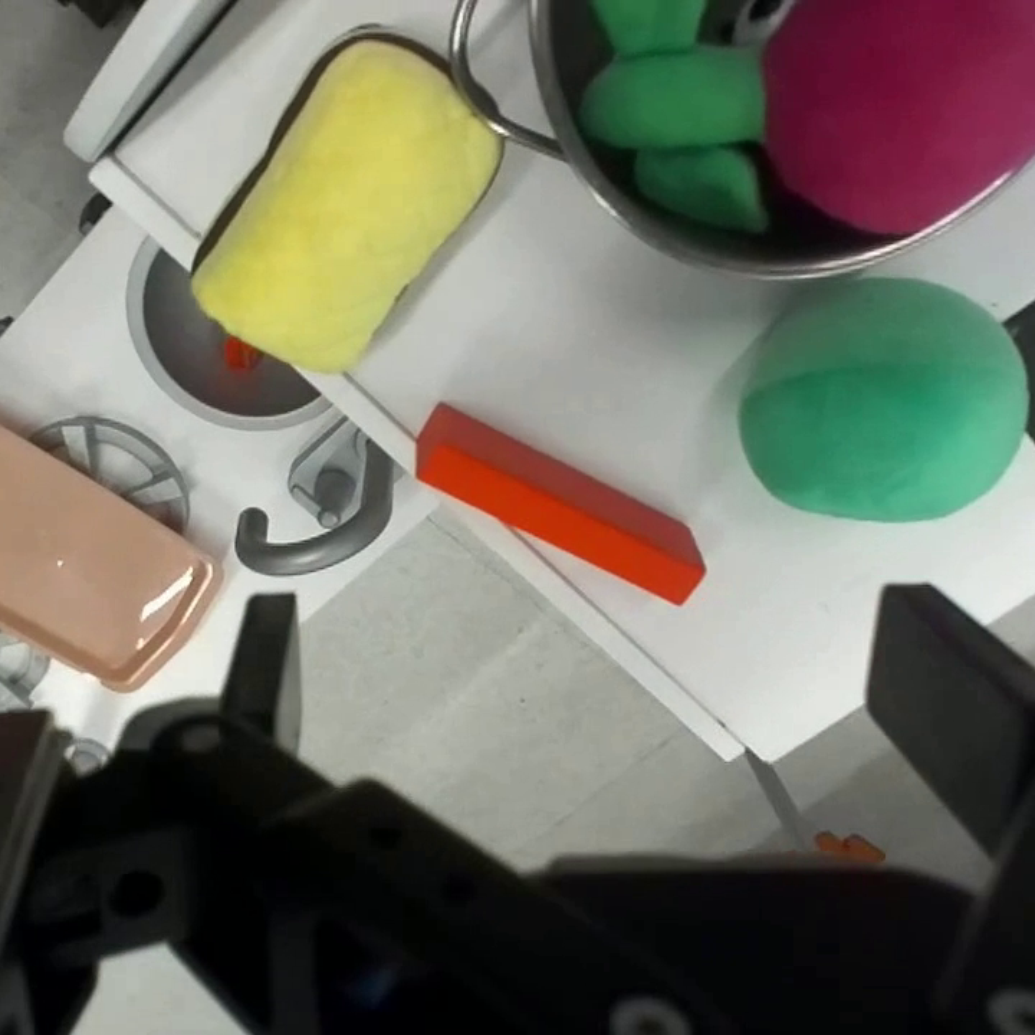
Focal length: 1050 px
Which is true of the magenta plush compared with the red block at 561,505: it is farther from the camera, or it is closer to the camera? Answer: Closer.
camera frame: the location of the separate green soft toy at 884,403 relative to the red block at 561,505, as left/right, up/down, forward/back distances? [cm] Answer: Right 7.1 centimetres, up 2.4 centimetres and back 4.7 centimetres.
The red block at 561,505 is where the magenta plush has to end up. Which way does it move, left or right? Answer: Left.
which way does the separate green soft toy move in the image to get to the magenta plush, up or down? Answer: Up.
